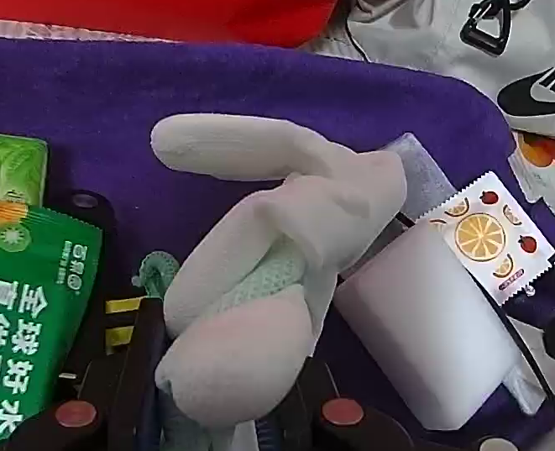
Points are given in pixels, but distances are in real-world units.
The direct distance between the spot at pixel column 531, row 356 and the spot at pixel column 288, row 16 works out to eight inches.
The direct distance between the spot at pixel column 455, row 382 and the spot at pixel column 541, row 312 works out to four inches.
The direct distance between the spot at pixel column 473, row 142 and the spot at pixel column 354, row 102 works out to three inches.
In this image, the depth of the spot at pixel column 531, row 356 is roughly nine inches.
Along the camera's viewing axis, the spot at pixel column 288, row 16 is ten inches out.
